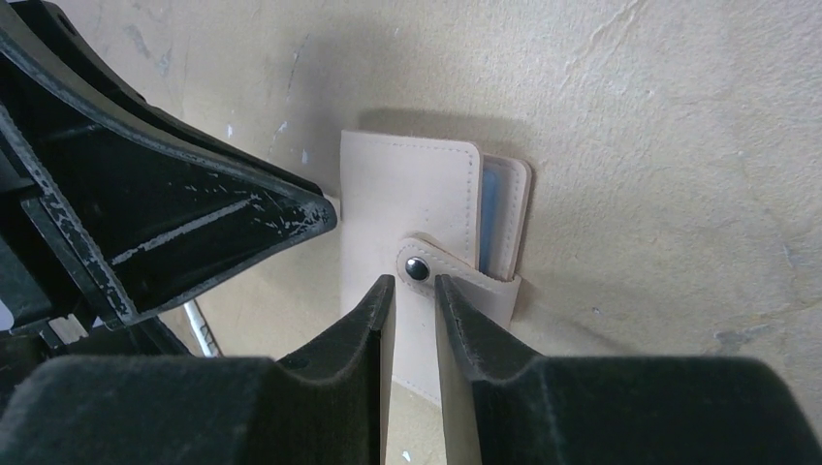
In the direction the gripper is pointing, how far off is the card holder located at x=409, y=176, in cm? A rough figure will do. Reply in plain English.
Counting only the direction the gripper points, the card holder located at x=409, y=176 is ahead of the jaw tips by 3 cm.

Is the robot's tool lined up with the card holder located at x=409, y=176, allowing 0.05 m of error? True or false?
True.

